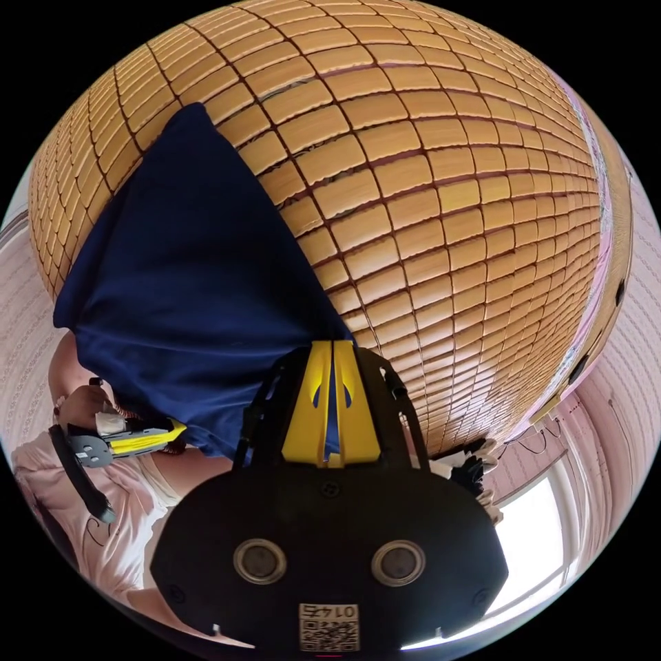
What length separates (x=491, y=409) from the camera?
40.5 centimetres

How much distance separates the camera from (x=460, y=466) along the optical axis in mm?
477

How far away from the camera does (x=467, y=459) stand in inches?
18.93
